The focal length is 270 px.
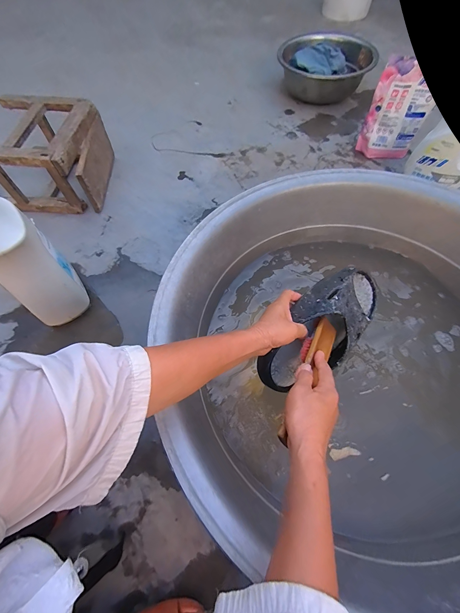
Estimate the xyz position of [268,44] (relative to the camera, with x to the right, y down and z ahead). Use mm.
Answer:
(175, -1198, 1242)

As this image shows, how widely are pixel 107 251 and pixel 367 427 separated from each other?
0.784 metres

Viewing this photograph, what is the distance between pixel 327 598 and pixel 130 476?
44.2 centimetres

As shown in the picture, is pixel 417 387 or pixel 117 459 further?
pixel 417 387

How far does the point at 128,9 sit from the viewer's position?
1.398 meters

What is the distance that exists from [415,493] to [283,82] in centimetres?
146.2

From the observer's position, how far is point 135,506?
1.692 feet

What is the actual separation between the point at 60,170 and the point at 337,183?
0.707 m

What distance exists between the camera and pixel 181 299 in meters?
0.489

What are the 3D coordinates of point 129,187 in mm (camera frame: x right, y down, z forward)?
(-337, -402, 914)

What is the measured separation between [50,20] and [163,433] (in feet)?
6.086

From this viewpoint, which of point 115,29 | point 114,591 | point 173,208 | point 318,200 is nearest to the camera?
point 114,591

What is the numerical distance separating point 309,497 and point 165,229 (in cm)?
76.5

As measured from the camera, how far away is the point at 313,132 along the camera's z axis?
3.422ft

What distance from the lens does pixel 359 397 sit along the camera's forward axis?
51.0cm

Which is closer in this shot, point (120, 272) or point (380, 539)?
point (380, 539)

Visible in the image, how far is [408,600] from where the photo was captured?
31.8 cm

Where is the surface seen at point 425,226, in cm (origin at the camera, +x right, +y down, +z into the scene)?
(43.1, -17.7, 59.8)

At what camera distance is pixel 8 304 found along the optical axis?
70.7 centimetres

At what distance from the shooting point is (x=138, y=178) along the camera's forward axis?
36.80 inches

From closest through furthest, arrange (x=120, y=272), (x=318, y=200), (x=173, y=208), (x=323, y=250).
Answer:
(x=318, y=200)
(x=323, y=250)
(x=120, y=272)
(x=173, y=208)

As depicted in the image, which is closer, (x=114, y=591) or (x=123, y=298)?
(x=114, y=591)

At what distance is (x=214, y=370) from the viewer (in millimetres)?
340
